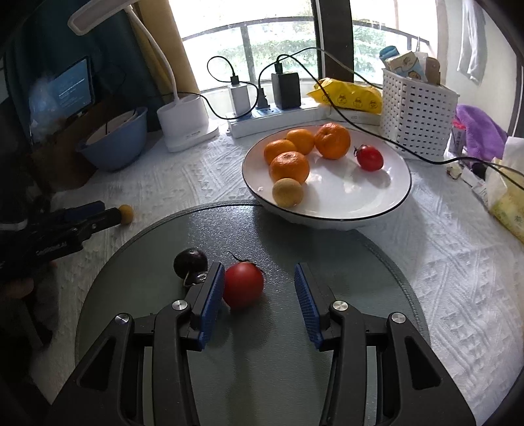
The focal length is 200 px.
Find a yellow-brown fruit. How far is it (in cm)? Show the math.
Pixel: (287, 192)
Opposite edges: (272, 193), (304, 193)
Size in the image = 304 − 272 = 32 px
Real size ≈ 2.7 cm
Distance from the camera = focal length × real size / size in the image = 200 × 2.7 / 32 = 16.9 cm
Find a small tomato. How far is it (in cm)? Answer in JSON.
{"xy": [369, 157], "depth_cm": 19.0}
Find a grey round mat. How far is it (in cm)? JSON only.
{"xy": [262, 344], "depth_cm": 11.2}
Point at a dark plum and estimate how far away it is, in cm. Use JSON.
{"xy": [190, 261], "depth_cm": 13.9}
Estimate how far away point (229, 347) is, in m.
0.11
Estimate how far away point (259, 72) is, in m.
1.47
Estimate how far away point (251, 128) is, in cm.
31.2
